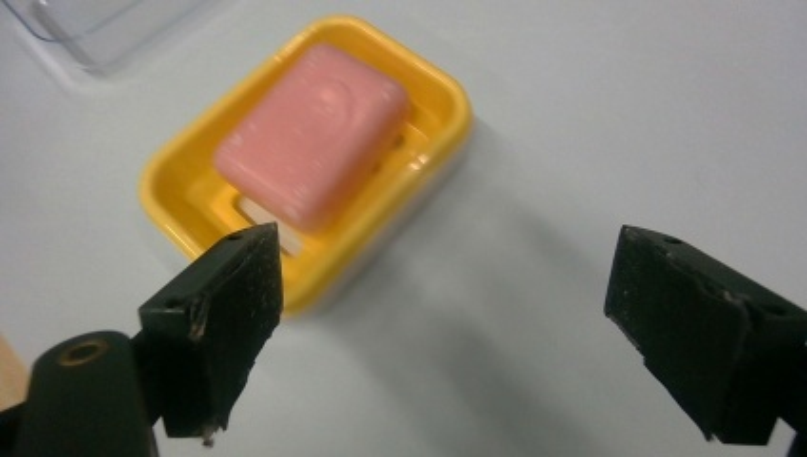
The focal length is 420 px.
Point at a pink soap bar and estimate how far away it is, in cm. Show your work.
Pixel: (301, 151)
Opposite edges: (257, 203), (372, 67)
Apparent size = √((372 − 257)² + (203 − 67)²) = 178 px
Actual size ≈ 7.6 cm
Depth = focal length × actual size / apparent size = 420 × 7.6 / 178 = 17.9 cm
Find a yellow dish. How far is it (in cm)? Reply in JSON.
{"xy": [189, 198], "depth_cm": 18.4}
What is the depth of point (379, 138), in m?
0.17
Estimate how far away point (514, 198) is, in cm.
20.1
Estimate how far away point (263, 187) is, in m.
0.16
